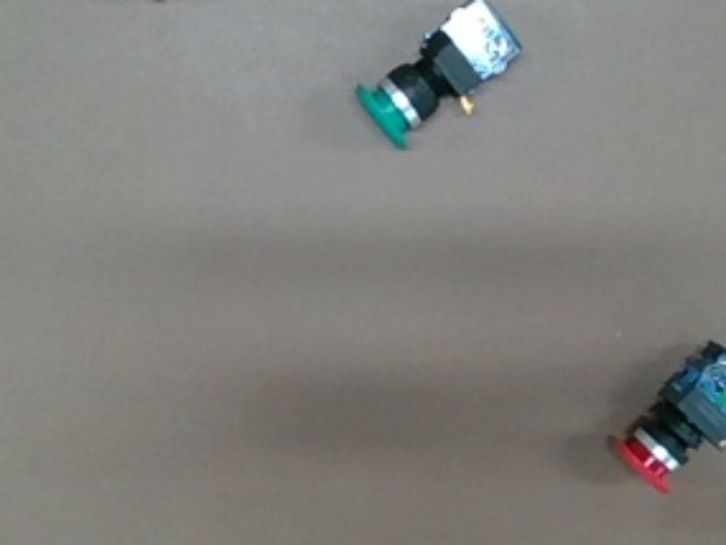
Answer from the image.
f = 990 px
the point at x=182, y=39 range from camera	50.1 cm
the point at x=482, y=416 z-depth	53.9 cm
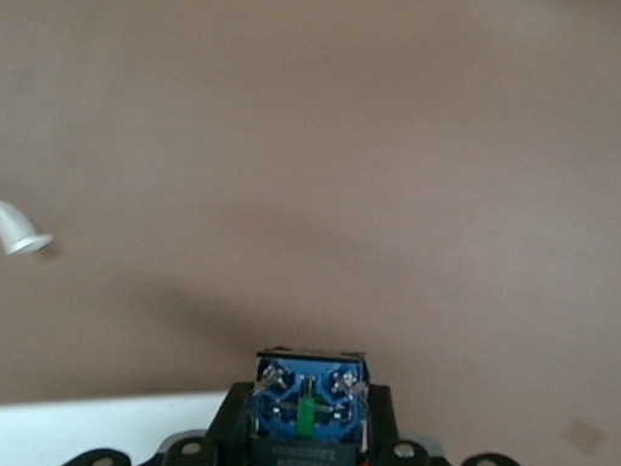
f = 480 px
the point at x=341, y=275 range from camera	46.8 cm
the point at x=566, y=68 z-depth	44.4 cm
